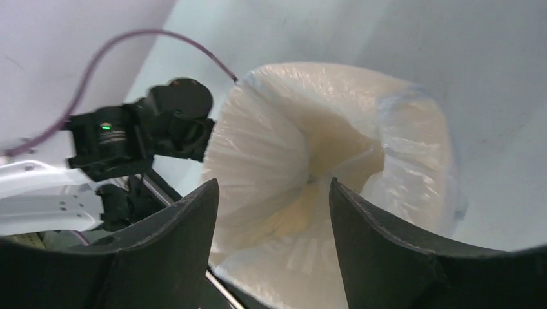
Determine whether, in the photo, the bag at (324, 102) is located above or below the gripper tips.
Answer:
In the photo, the bag at (324, 102) is above the gripper tips.
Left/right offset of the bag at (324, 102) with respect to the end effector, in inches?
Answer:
Probably 1.9 in to the right.
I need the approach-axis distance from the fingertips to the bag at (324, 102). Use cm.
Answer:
Around 12.7 cm forward.
